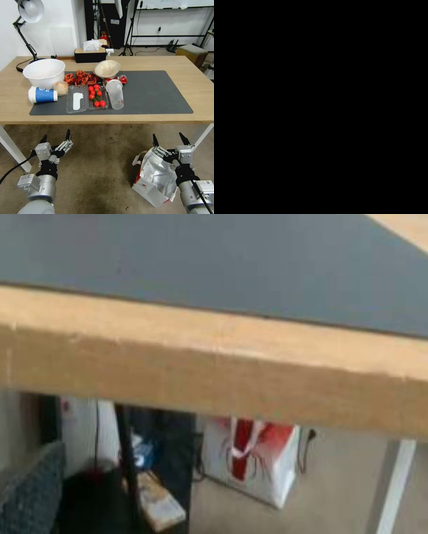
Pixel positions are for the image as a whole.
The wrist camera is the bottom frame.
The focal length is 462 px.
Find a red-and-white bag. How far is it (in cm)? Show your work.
Position in the image: (255, 458)
Endpoints: (199, 455), (299, 469)
Apparent size = √((299 - 199)² + (469 - 455)²) = 101 px
Physical size ≈ 32.9 cm
Depth = focal length × physical size / apparent size = 462 × 32.9 / 101 = 150.5 cm
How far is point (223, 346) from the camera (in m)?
0.178
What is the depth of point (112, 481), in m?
1.281
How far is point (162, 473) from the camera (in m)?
1.333
